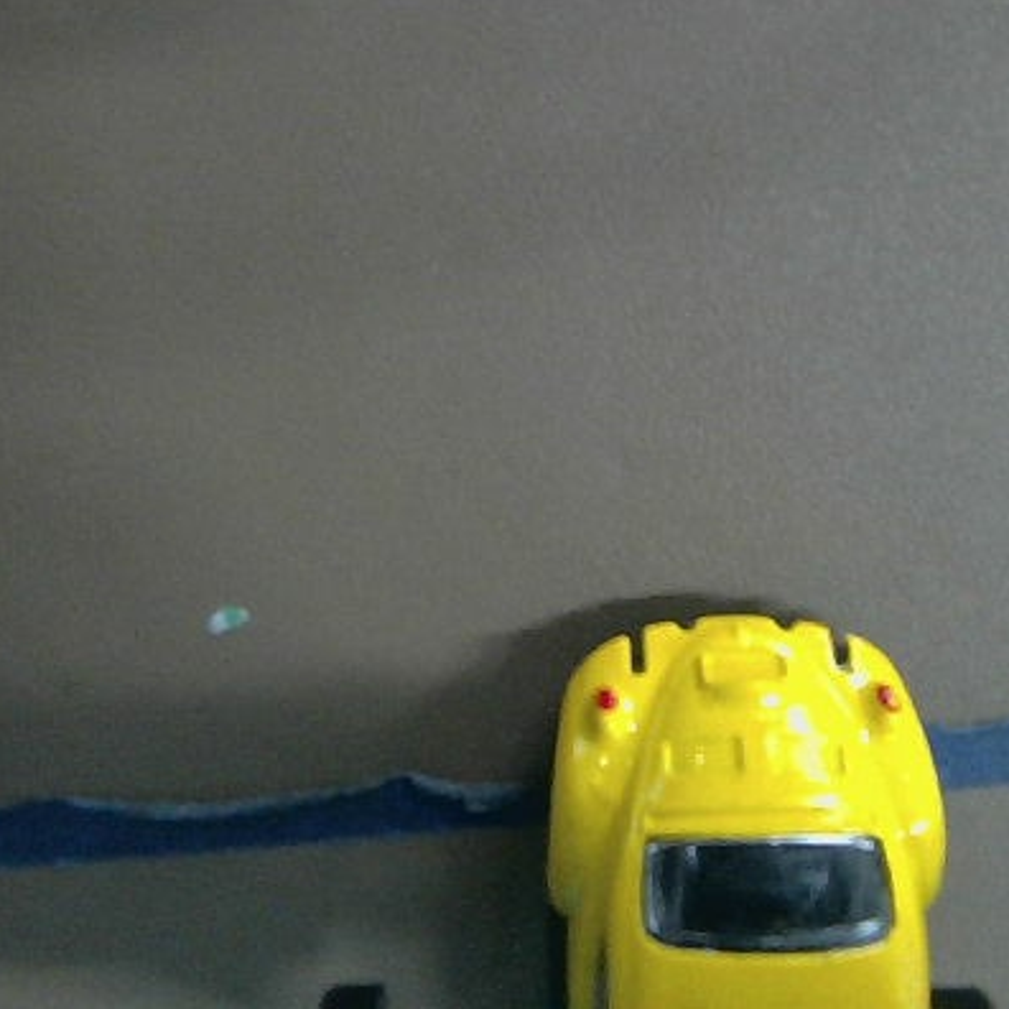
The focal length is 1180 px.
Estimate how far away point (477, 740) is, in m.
0.161
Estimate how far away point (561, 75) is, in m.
0.147
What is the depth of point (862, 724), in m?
0.134
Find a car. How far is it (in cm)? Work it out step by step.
Location: (742, 798)
Endpoints: (551, 811), (941, 811)
Size in the image = 941 - 551 = 390 px
True size ≈ 4.4 cm
Depth = focal length * true size / size in the image = 1180 * 4.4 / 390 = 13.3 cm
